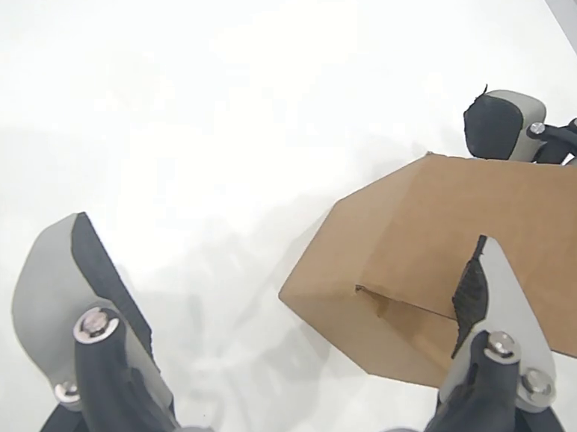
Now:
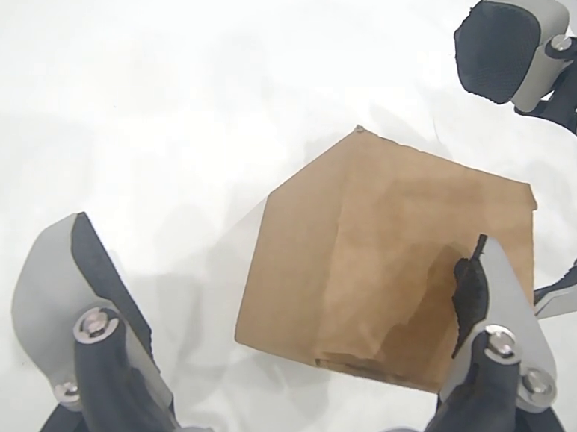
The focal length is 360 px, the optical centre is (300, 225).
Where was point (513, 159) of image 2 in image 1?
hidden
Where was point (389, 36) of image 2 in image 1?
[429, 91]
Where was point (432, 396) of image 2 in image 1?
hidden
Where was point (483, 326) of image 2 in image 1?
on the gripper
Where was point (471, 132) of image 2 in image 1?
hidden
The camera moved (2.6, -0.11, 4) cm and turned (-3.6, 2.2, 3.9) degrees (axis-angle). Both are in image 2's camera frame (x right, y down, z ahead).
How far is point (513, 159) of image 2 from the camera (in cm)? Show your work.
In image 1: hidden, so can't triangulate
Estimated depth ≈ 31.5 cm
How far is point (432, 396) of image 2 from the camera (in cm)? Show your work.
In image 1: hidden, so can't triangulate
Estimated depth ≈ 21.9 cm
